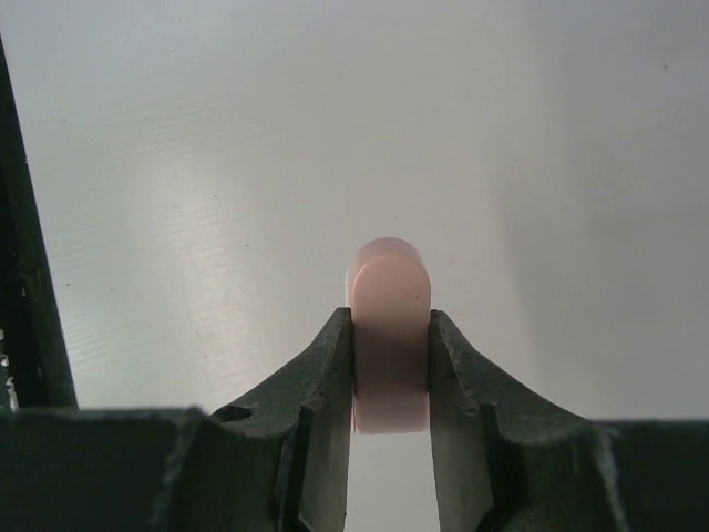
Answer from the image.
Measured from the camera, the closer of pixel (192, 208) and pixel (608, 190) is pixel (608, 190).
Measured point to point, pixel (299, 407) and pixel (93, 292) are 11.6 inches apart.
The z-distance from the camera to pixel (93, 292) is 12.8 inches.
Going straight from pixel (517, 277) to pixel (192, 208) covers 8.2 inches.
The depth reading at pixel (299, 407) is 3.1 inches.
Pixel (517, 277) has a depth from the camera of 10.9 inches.
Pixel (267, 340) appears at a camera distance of 11.9 inches.
